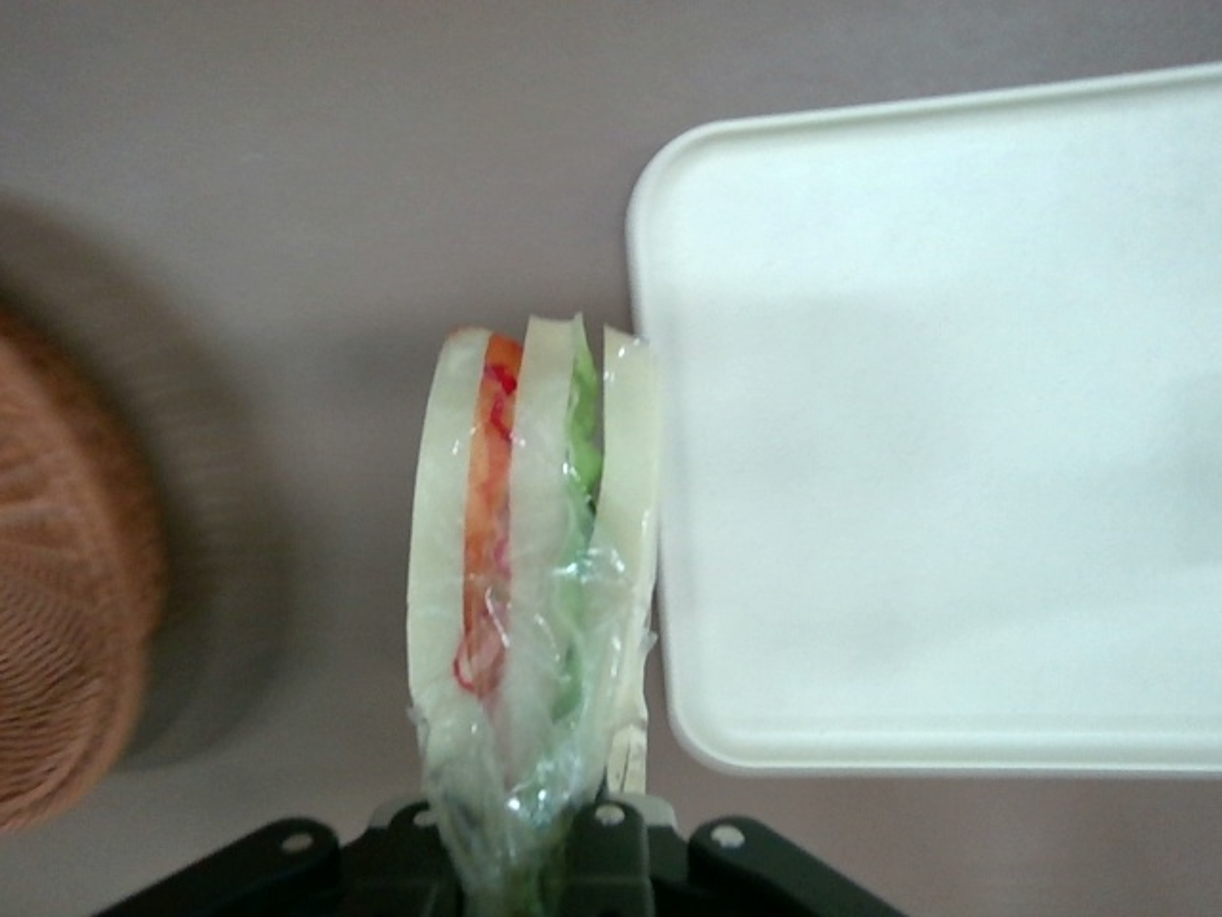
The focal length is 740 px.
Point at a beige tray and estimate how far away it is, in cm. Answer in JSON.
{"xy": [955, 440], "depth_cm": 28.0}
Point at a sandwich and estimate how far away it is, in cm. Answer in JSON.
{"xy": [537, 556], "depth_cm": 13.6}
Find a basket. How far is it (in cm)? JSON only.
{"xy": [60, 610], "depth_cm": 32.8}
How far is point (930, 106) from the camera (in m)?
0.246
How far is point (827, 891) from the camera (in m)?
0.095
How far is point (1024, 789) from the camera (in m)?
0.322
